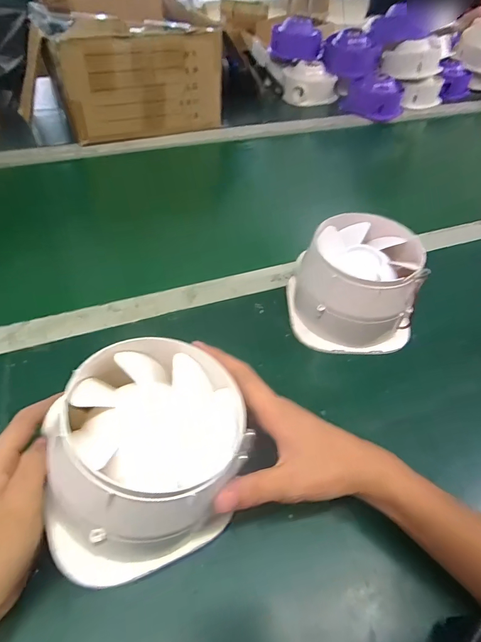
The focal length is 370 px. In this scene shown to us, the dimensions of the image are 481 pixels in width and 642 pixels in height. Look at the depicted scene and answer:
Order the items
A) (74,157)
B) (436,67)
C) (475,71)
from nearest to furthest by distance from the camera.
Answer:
(74,157)
(436,67)
(475,71)

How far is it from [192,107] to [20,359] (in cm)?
58.2

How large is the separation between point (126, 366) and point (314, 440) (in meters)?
0.15

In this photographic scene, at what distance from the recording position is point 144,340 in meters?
0.28

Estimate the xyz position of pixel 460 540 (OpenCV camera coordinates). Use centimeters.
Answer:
(14.9, 14.9, 25.3)

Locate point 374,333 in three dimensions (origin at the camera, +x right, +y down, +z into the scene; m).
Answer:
(0.147, 0.013, 0.410)

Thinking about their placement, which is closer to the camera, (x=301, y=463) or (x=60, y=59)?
(x=301, y=463)

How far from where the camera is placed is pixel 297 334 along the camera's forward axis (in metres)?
0.42

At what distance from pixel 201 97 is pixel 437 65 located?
56.8cm

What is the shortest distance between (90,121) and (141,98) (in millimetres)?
102

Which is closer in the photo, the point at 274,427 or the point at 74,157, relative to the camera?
the point at 274,427

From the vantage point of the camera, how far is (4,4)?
60.3 centimetres

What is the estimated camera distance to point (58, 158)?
2.282ft

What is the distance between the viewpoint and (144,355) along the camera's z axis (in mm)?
278

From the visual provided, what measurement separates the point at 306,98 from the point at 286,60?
17.8 centimetres

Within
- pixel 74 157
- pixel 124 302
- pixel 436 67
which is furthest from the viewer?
pixel 436 67

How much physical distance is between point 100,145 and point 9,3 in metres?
0.24

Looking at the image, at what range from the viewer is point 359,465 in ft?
0.90

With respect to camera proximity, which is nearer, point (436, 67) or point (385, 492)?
point (385, 492)

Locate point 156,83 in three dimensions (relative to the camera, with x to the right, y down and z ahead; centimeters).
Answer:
(-15.1, -42.6, 67.1)

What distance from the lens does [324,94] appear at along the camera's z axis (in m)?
0.86

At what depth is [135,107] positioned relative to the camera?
0.68 m

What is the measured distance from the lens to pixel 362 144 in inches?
40.08
